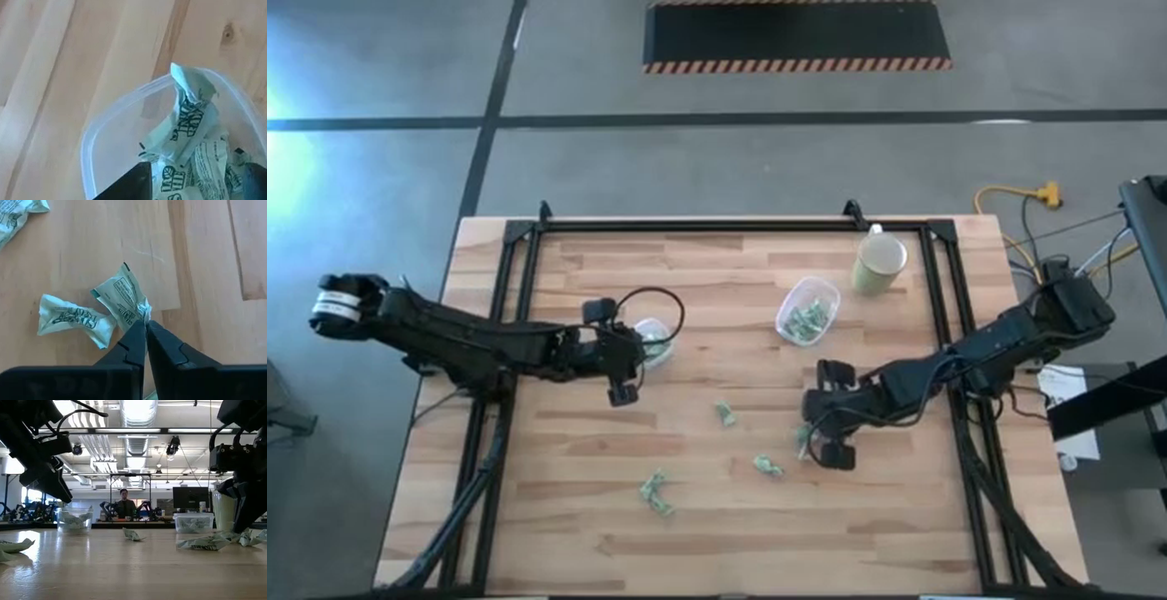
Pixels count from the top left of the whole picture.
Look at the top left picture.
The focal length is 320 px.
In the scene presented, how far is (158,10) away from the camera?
0.248 m

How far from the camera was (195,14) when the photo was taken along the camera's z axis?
0.231 m

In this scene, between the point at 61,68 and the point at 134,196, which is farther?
the point at 61,68

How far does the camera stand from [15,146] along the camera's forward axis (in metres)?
0.261

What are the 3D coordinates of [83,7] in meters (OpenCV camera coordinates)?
(-0.043, -0.080, 0.287)

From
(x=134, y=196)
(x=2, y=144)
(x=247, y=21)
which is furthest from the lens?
(x=2, y=144)

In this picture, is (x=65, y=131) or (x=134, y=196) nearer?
(x=134, y=196)

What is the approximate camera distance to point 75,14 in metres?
0.288

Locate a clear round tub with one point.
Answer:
(99, 138)

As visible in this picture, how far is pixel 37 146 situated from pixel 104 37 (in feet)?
0.330

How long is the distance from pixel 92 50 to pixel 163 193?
0.483 feet

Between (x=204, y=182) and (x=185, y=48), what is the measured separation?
0.106m

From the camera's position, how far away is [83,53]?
0.873 feet

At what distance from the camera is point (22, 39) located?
30.7 centimetres

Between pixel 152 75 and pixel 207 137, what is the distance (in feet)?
0.279

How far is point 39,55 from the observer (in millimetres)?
289

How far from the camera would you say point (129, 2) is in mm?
264

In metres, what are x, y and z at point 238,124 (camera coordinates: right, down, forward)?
(0.063, 0.015, 0.182)
